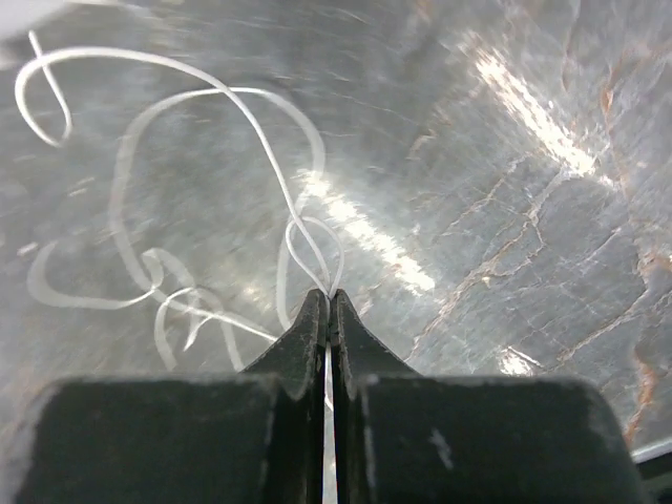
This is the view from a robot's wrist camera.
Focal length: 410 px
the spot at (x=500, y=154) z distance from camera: 18.2 cm.
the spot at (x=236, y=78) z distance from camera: 18.7 cm.
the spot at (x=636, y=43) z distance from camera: 15.5 cm.
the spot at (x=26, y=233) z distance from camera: 25.3 cm.
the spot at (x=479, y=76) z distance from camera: 17.0 cm.
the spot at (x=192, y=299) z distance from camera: 25.3 cm.
